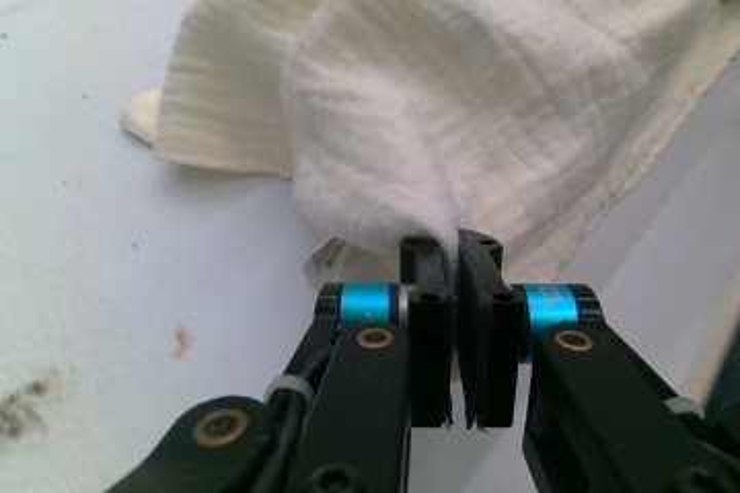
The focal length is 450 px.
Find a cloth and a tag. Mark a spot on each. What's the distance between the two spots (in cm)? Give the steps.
Cloth: pixel (479, 116), depth ≈ 16.0 cm
Tag: pixel (321, 266), depth ≈ 17.4 cm
Gap in the image plane ≈ 8.0 cm
Depth gap = 17.4 − 16.0 = 1.4 cm
Total distance = √(gap in the image plane² + depth gap²) = √(8.0² + 1.4²) = 8.1 cm
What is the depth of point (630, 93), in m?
0.165
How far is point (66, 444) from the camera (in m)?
0.146
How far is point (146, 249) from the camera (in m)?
0.188
